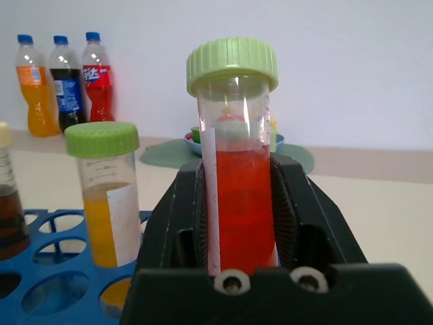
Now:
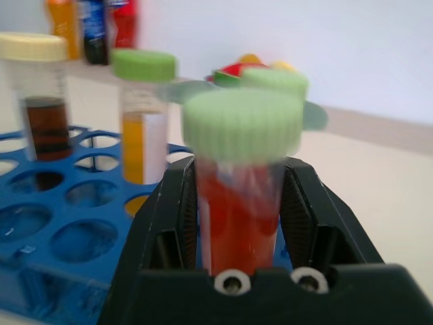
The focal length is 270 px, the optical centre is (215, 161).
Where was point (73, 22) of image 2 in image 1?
[51, 99]
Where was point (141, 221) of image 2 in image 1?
on the gripper
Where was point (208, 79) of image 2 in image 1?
[188, 137]
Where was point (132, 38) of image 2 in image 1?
[110, 109]
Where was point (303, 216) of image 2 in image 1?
on the gripper
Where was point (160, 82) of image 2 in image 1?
[120, 152]
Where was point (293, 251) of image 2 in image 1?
on the gripper
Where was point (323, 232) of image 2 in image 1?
on the gripper
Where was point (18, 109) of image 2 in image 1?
out of view
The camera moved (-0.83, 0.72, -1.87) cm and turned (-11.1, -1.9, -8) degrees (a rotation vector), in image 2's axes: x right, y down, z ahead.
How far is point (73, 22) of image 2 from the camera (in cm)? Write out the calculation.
Match in image 1: (51, 99)
Lens distortion: small
With the camera's turn undone = (51, 99) rotated by (11.1, 1.9, 8) degrees = (66, 19)
Shift in x = 66 - 73 = -7 px, too small to triangulate
Depth: about 69.7 cm
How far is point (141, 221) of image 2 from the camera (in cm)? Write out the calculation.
Match in image 1: it moves with the camera, so can't triangulate
Depth: about 6.7 cm
